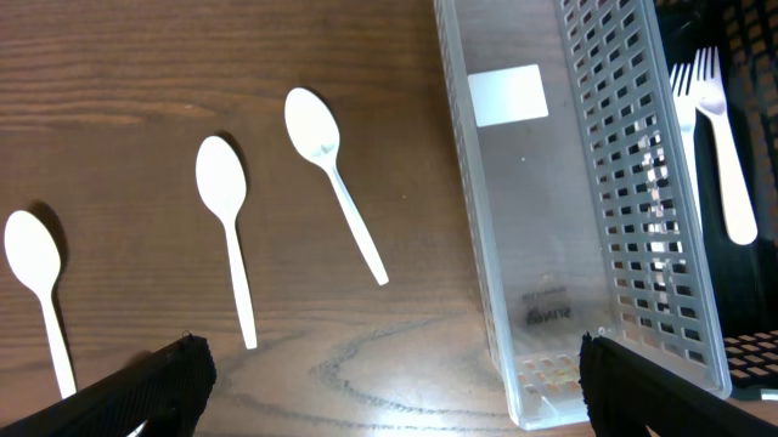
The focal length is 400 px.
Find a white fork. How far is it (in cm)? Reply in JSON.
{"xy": [706, 84], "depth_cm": 31.6}
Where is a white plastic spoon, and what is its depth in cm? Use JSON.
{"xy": [30, 248], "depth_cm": 30.7}
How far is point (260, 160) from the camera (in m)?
0.322
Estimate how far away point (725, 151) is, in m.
0.311
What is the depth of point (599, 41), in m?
0.287
